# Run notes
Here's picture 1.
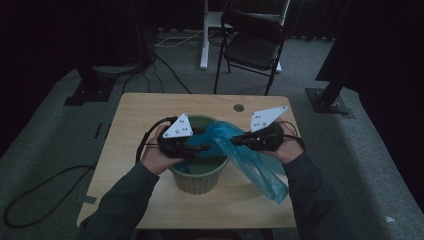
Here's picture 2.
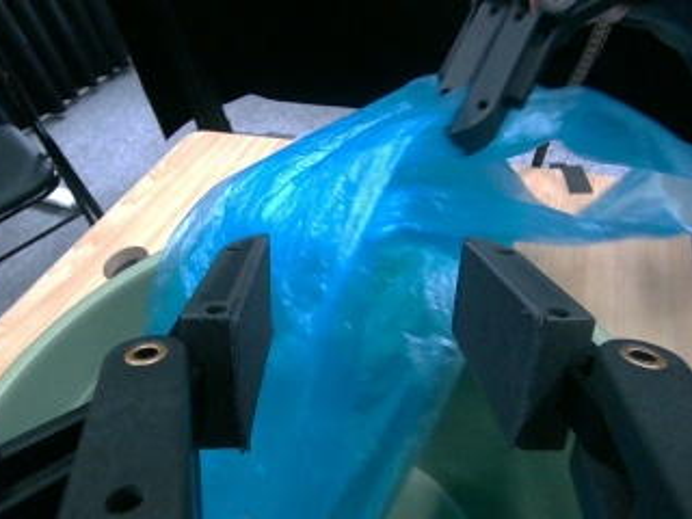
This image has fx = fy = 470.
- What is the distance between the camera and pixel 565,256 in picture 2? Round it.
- Approximately 0.4 meters
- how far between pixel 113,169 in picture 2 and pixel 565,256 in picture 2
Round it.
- Approximately 1.7 meters
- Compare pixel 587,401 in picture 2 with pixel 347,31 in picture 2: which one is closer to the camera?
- Pixel 587,401 in picture 2
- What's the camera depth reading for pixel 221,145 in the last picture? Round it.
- Approximately 0.6 meters
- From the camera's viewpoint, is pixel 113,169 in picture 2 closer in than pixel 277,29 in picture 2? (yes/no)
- No
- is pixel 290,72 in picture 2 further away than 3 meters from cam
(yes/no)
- No
